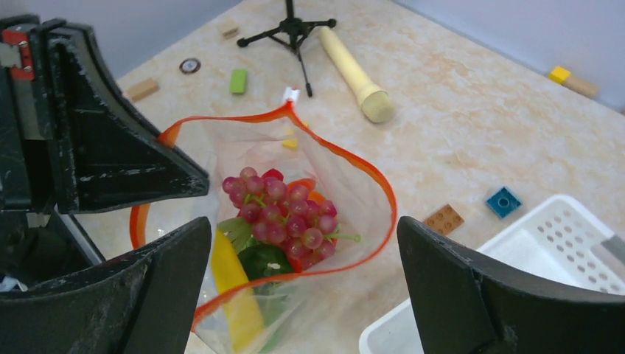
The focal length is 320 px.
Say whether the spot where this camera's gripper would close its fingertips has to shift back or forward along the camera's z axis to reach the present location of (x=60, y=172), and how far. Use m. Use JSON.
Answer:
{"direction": "forward", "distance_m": 0.024}

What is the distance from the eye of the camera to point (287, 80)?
57.4cm

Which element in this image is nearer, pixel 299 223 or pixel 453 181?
pixel 299 223

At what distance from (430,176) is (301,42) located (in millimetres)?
342

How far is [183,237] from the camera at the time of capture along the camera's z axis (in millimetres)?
114

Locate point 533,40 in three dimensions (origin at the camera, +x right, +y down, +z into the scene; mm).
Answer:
(398, -248, 566)

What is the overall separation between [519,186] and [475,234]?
0.11 meters

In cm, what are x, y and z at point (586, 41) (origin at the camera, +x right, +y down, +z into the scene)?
(44.4, -22.3, 51.1)

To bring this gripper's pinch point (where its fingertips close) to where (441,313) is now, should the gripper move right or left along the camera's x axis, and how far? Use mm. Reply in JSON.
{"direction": "right", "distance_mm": 45}

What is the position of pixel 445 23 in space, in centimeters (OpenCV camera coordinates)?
(27.3, -32.1, 65.0)

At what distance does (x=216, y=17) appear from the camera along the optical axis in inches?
27.91

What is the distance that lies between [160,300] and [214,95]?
519 millimetres

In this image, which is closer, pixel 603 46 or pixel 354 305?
pixel 354 305

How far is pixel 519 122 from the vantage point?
513mm

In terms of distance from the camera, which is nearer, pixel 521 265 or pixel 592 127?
pixel 521 265

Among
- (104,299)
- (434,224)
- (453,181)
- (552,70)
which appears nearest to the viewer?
(104,299)

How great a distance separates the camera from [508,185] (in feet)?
1.51

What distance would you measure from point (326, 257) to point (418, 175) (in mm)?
243

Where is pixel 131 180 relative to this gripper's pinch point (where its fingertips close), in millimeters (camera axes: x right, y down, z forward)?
(-112, -20, 53)

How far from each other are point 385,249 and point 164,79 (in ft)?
1.61

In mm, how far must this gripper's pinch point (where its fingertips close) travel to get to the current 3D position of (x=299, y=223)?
137

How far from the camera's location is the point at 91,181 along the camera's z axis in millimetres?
191

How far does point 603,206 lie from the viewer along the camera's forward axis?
439mm

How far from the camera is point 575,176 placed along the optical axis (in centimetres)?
46.3

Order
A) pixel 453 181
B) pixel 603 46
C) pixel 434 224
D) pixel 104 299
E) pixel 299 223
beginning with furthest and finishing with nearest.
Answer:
pixel 603 46
pixel 453 181
pixel 434 224
pixel 299 223
pixel 104 299

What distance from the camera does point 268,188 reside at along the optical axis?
0.29 metres
